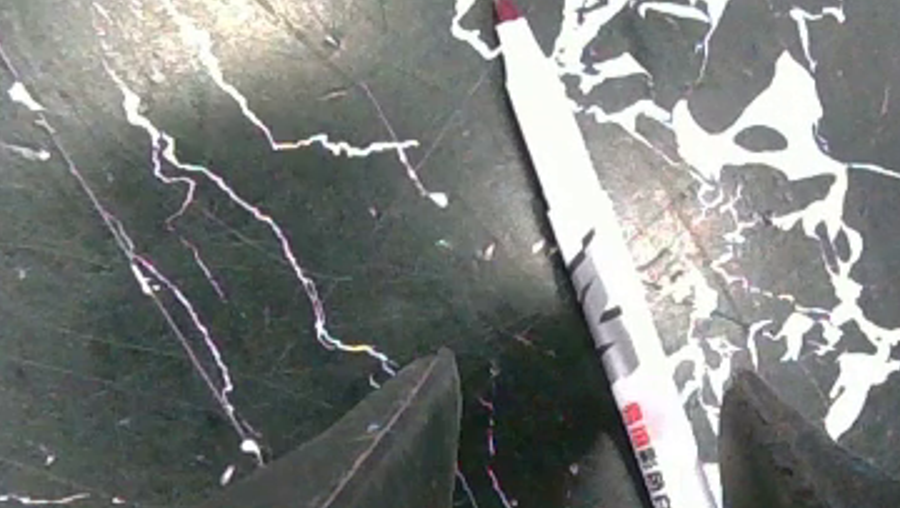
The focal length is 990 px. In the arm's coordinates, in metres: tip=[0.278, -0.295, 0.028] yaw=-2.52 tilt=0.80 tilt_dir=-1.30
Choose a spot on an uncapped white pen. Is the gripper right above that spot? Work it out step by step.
Uncapped white pen: pixel (618, 349)
Going straight down, the gripper lands at: (555, 370)
Gap right in the image ≈ 0.008 m
Gap up in the image ≈ 0.005 m
Image right, in the arm's axes = (cos(yaw), sin(yaw)) = (cos(-2.52), sin(-2.52)) = (-0.813, -0.582)
Image up, in the arm's axes = (-sin(yaw), cos(yaw)) = (0.582, -0.813)
Move = gap right * image right + gap up * image up = 0.008 * (-0.813, -0.582) + 0.005 * (0.582, -0.813) = (-0.004, -0.009) m
Target = tip + move = (0.278, -0.295) + (-0.004, -0.009) = (0.274, -0.304) m
Length of the move = sqrt((-0.004)^2 + (-0.009)^2) = 0.010 m
Lined up (within 0.02 m)? 0.010 < 0.02, so yes
